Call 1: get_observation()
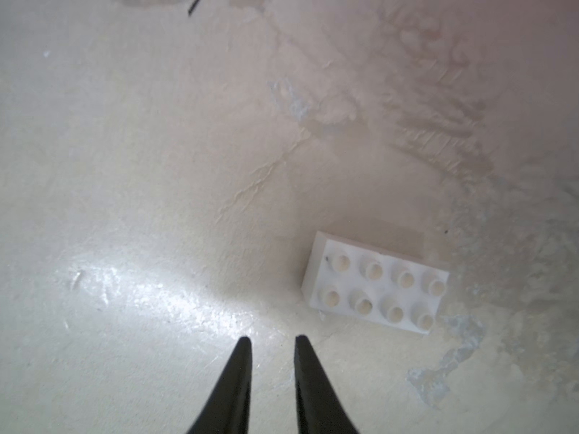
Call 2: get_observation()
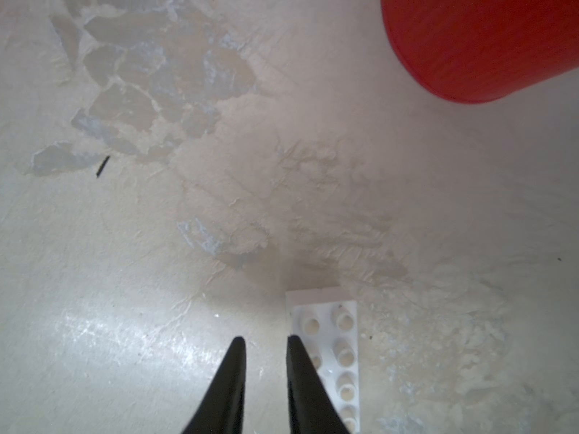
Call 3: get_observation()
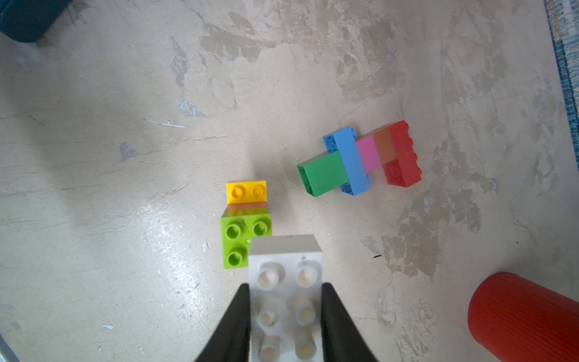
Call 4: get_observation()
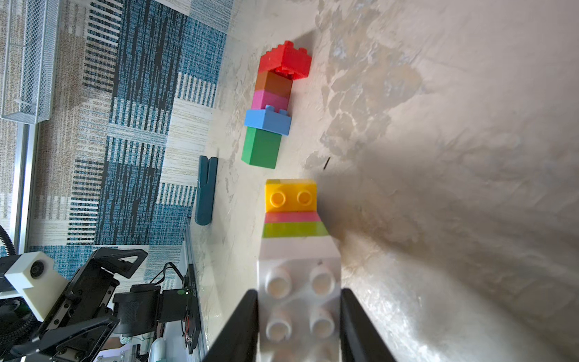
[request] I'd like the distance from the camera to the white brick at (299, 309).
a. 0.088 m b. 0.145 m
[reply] a. 0.088 m
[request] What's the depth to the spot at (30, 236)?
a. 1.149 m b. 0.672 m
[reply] b. 0.672 m
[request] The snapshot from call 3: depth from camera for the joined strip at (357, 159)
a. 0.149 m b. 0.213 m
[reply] b. 0.213 m
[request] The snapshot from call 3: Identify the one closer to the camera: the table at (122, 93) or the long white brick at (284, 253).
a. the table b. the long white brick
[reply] b. the long white brick
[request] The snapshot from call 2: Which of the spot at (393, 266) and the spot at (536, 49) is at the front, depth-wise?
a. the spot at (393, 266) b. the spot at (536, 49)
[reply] b. the spot at (536, 49)
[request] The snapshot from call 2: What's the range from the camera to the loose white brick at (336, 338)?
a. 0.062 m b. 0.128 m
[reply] b. 0.128 m
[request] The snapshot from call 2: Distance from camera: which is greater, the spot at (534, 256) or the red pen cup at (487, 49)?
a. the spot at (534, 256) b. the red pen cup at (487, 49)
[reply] a. the spot at (534, 256)
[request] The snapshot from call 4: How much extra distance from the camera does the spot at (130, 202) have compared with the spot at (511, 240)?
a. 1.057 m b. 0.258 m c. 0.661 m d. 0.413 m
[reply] c. 0.661 m
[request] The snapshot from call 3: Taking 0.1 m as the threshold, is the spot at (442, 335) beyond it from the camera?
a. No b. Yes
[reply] b. Yes
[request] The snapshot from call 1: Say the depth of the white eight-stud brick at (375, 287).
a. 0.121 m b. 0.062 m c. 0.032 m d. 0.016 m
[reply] a. 0.121 m
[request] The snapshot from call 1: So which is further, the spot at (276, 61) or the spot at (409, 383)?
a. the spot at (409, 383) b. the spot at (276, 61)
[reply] a. the spot at (409, 383)
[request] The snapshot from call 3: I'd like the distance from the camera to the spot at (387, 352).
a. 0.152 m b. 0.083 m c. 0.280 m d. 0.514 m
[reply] c. 0.280 m
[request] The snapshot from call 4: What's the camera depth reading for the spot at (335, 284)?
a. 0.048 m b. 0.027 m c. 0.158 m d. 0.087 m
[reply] d. 0.087 m
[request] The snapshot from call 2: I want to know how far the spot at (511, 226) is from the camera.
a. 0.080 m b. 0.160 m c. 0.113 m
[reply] b. 0.160 m
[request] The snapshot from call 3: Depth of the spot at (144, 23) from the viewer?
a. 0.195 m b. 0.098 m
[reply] a. 0.195 m
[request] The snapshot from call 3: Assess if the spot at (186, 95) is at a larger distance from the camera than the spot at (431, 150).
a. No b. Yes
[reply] a. No
